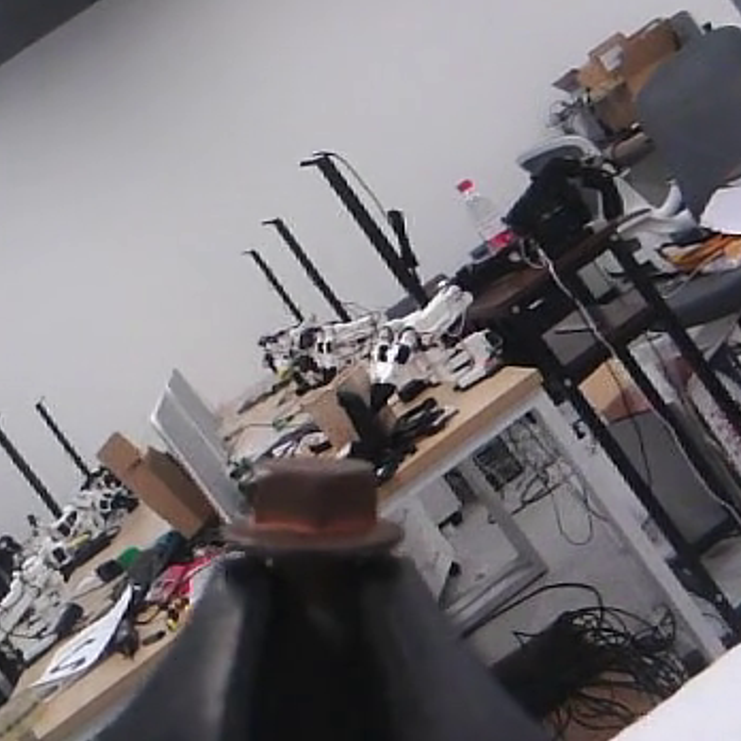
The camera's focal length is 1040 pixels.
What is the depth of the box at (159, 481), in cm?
226.4
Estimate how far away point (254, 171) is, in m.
5.00
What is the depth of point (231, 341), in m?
4.99
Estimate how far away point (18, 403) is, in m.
5.03
